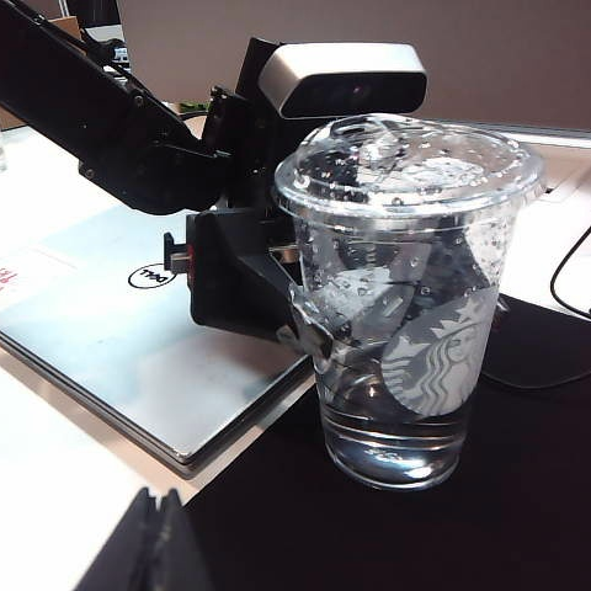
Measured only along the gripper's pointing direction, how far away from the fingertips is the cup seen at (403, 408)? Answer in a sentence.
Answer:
The forward distance from the fingertips along the tool axis to the cup seen at (403, 408) is 108mm.
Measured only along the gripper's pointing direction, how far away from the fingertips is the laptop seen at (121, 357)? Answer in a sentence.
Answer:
The forward distance from the fingertips along the tool axis to the laptop seen at (121, 357) is 222mm.
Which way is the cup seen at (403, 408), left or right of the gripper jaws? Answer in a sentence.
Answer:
Aligning the TCP with the cup seen at (403, 408) requires a shift to the right.
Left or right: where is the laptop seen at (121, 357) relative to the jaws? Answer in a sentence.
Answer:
Compared with the jaws, the laptop seen at (121, 357) is off to the left.
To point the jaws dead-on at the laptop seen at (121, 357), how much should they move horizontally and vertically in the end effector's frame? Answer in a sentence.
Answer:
To center the laptop seen at (121, 357) on the tool axis, the gripper moves 54mm left and 141mm down.
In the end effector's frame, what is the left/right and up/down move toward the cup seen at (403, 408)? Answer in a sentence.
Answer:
The in-plane displacement from the gripper axis to the cup seen at (403, 408) amounts to 83mm right and 75mm down.
